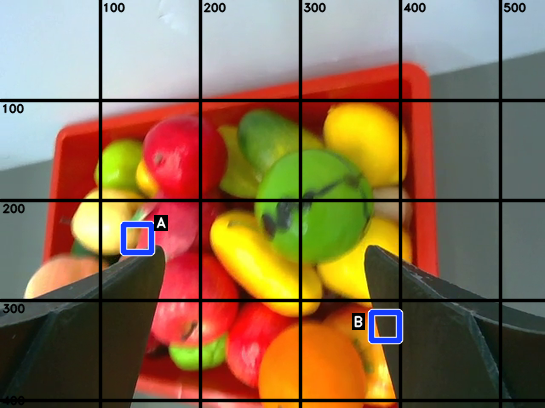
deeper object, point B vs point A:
Point A.
